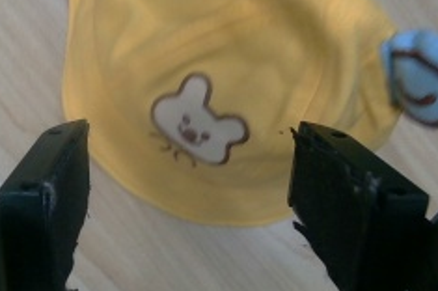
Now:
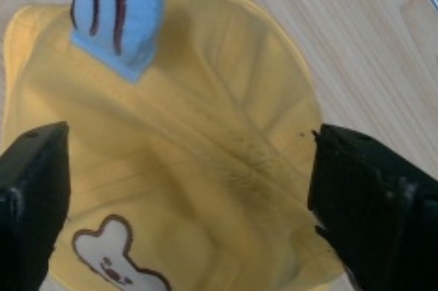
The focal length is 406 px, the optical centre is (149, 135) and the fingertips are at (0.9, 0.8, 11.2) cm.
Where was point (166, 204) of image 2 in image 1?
[242, 54]
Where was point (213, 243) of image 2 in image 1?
[286, 81]
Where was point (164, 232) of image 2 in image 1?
[242, 77]
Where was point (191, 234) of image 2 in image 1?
[266, 74]
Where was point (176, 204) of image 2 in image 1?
[251, 52]
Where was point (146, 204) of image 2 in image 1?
[224, 56]
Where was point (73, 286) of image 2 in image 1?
[136, 186]
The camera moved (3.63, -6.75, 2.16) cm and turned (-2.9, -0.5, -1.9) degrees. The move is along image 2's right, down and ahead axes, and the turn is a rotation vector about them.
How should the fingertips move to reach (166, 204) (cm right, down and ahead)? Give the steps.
In image 1: (242, 54)
Lens distortion: small
With the camera's turn undone = (242, 54) rotated by (2.9, 0.5, 1.9) degrees = (250, 35)
Shift in y = 35 − 204 = -169 px
Pixels from centre = 35 − 135 = -100 px
Depth = (focal length × move down − pixels from centre × move ahead) / shift = (406 × (-6.75) − (-100) × 2.16) / (-169) = (-2740.5 − (-216)) / (-169) = -2524.5 / (-169) = 14.9 cm
Right of the camera = (x − centre x) × depth / focal length = (166 − 149) × 14.9 / 406 = 0.6 cm
Down from the camera = (y − centre y) × depth / focal length = (204 − 135) × 14.9 / 406 = 2.5 cm
From the fingertips = (right, down, depth) − fingertips = (0.6, 2.5, 14.9) − (0.9, 0.8, 11.2) = (-0.3, 1.7, 3.7) cm
Is that point where the fingertips would close? no
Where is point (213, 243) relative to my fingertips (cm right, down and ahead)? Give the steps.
In image 1: (286, 81)
Lens distortion: small
With the camera's turn undone = (286, 81) rotated by (2.9, 0.5, 1.9) degrees = (293, 64)
Shift in y = 64 − 243 = -179 px
Pixels from centre = 64 − 135 = -71 px
Depth = (focal length × move down − pixels from centre × move ahead) / shift = (406 × (-6.75) − (-71) × 2.16) / (-179) = (-2740.5 − (-153.36)) / (-179) = -2587.14 / (-179) = 14.5 cm
Right of the camera = (x − centre x) × depth / focal length = (213 − 149) × 14.5 / 406 = 2.3 cm
Down from the camera = (y − centre y) × depth / focal length = (243 − 135) × 14.5 / 406 = 3.9 cm
From the fingertips = (right, down, depth) − fingertips = (2.3, 3.9, 14.5) − (0.9, 0.8, 11.2) = (1.4, 3.1, 3.3) cm
Is that point where the fingertips would close? no
